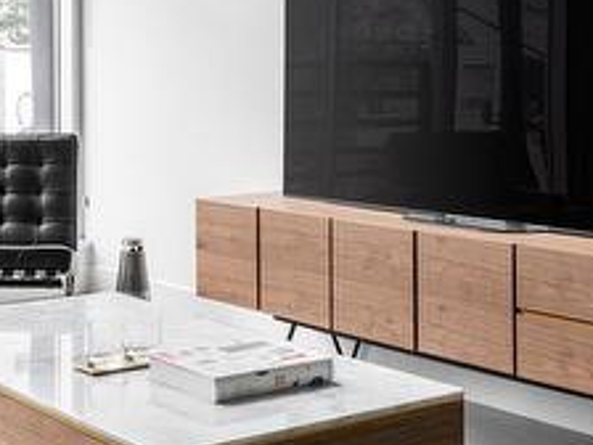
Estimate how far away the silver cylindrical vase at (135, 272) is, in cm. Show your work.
Edges: (133, 237), (133, 296)
Physical size ≈ 22.5 cm
Size in pixels = 296 - 237 = 59 px
Focal length ≈ 1170 px
Distance from the camera = focal length · physical size / size in pixels = 1170 · 22.5 / 59 = 446.2 cm
